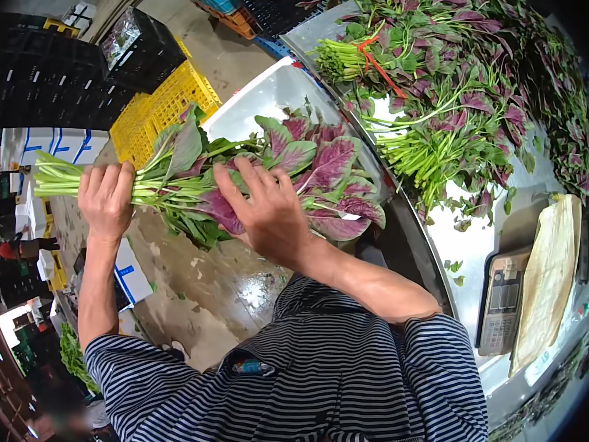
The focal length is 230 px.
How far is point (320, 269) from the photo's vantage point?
0.908 ft

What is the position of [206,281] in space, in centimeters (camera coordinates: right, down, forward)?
(-65.0, 44.9, 156.6)

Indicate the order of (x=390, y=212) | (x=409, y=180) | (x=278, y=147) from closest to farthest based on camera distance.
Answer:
1. (x=278, y=147)
2. (x=409, y=180)
3. (x=390, y=212)

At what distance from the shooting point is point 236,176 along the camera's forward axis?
0.283 meters

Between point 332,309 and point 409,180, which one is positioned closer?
point 332,309

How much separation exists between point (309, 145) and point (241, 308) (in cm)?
148.6

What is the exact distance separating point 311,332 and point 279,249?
0.125 metres

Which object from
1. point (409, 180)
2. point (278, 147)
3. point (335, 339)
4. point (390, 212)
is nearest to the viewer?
point (335, 339)

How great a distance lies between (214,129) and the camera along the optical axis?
824 millimetres

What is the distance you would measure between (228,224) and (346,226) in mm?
205

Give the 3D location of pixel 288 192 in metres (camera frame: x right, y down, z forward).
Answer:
(-0.008, -0.038, 0.295)

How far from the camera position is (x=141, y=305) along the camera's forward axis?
68.72 inches

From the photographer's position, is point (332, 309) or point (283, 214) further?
point (332, 309)

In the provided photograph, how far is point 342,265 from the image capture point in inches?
11.00

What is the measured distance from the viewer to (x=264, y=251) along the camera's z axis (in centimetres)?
28.3

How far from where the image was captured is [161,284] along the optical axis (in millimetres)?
1642

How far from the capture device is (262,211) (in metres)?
0.269

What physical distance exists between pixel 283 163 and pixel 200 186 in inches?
5.40

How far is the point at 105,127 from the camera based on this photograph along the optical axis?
1.471 meters

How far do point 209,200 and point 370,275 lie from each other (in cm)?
21.9

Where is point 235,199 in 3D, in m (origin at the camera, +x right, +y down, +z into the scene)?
(-0.070, -0.026, 0.263)

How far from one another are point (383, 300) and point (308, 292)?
0.636 feet
